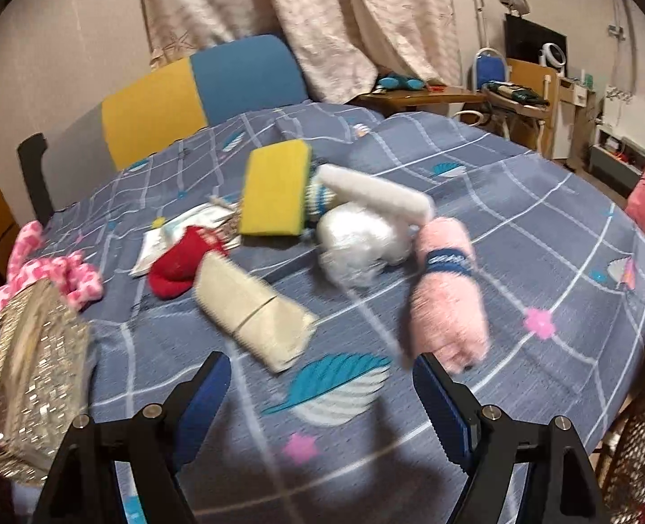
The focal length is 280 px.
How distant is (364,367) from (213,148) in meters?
0.636

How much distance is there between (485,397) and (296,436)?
116 millimetres

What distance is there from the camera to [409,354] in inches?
6.56

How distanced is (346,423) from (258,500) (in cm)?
6.9

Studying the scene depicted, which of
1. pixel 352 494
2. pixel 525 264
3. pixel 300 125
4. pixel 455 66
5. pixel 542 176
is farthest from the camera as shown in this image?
pixel 455 66

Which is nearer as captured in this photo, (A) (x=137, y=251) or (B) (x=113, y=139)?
(A) (x=137, y=251)

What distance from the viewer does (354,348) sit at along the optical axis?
17.8 cm

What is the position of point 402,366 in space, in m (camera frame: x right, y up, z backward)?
(0.051, -0.066, -0.161)

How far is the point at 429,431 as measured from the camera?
0.410 ft

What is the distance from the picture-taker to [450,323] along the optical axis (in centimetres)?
14.0

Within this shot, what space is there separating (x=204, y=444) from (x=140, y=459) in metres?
0.113

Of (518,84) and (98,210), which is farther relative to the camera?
(518,84)

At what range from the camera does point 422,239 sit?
0.661ft

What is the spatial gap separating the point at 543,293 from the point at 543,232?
0.103m

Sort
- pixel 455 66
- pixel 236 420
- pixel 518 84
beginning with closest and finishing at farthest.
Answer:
pixel 236 420
pixel 455 66
pixel 518 84

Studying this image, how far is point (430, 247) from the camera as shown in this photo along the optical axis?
0.190m

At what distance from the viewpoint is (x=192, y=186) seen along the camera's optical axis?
0.549m

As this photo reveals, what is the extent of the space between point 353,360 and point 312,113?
0.591 metres

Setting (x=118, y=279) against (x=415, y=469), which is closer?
(x=415, y=469)

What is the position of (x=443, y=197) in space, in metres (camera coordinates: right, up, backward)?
(0.132, 0.072, -0.277)

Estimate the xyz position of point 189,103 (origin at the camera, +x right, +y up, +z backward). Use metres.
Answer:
(-0.455, 0.556, -0.756)

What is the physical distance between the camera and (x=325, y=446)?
0.423 feet

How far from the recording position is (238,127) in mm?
601
